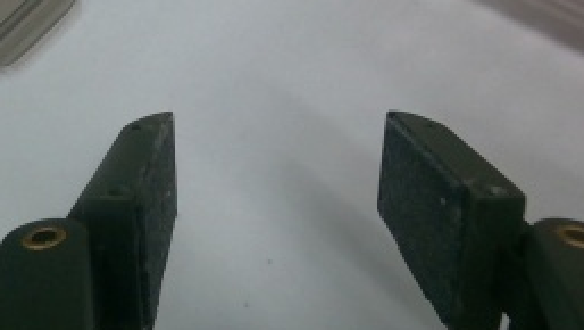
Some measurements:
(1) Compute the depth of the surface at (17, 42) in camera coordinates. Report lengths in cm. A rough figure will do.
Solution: Roughly 19 cm.
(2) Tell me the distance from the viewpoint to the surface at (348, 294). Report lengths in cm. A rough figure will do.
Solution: The depth is 14 cm.
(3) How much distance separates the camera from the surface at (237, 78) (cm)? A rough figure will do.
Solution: Its depth is about 17 cm.
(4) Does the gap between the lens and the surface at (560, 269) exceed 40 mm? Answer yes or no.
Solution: Yes.
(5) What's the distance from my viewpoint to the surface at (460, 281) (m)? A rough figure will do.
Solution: Approximately 0.08 m.
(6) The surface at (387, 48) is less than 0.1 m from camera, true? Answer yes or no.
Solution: No.
